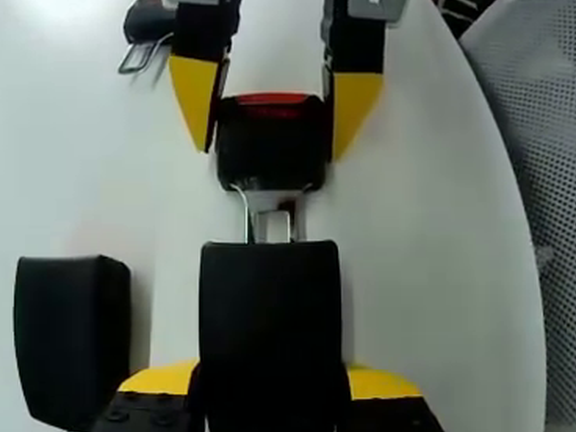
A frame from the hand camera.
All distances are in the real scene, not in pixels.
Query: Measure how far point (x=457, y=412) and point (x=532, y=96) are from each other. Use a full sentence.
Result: The actual distance between point (x=457, y=412) and point (x=532, y=96) is close to 19.0 centimeters.
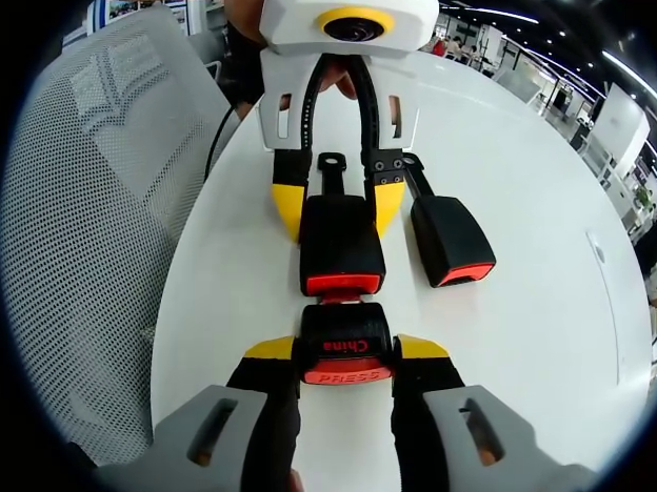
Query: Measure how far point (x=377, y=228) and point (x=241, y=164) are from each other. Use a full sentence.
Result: The actual distance between point (x=377, y=228) and point (x=241, y=164) is close to 16.1 centimeters.
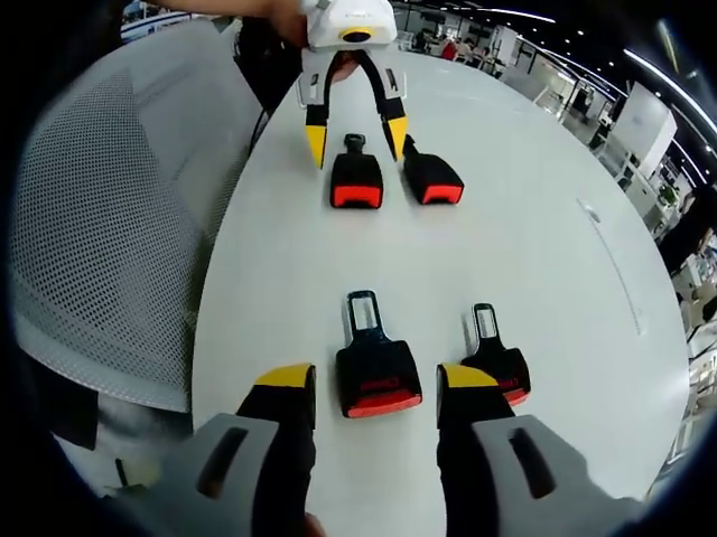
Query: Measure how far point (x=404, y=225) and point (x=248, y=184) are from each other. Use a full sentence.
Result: The actual distance between point (x=404, y=225) and point (x=248, y=184) is close to 18.4 centimeters.
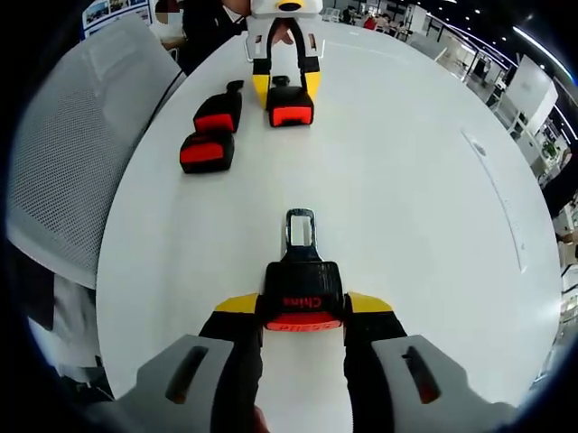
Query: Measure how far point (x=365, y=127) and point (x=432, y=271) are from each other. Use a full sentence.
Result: The actual distance between point (x=365, y=127) and point (x=432, y=271) is close to 18.4 centimeters.
